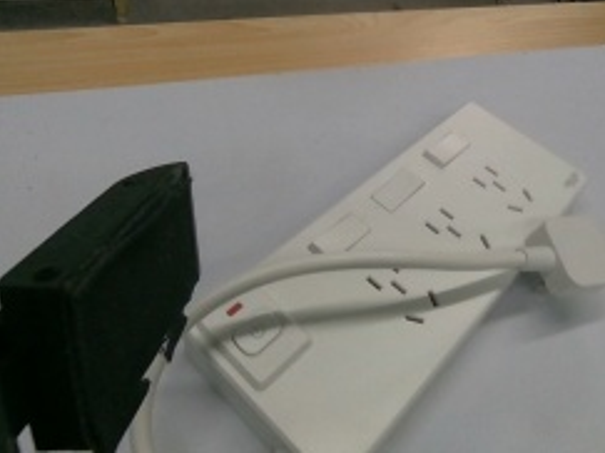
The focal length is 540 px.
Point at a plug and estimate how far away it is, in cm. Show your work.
Position in the image: (583, 270)
Opposite edges: (555, 218), (588, 288)
Size in the image = √((588 - 555)² + (288 - 218)²) = 77 px
True size ≈ 3.5 cm
Distance = focal length · true size / size in the image = 540 · 3.5 / 77 = 24.5 cm
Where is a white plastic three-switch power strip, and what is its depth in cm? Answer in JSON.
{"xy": [324, 349], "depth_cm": 21.4}
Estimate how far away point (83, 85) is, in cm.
35.9
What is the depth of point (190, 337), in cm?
20.9
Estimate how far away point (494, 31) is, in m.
0.496
